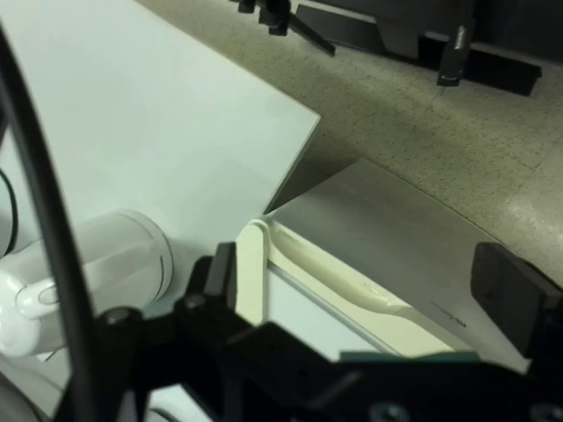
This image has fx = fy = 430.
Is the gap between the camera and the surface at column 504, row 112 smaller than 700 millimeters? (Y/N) N
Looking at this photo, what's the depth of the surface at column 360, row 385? approx. 79 millimeters
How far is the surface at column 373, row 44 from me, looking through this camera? approx. 1160 millimeters
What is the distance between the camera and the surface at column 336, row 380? approx. 82 millimeters
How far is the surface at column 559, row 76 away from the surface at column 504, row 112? approx. 148 millimeters
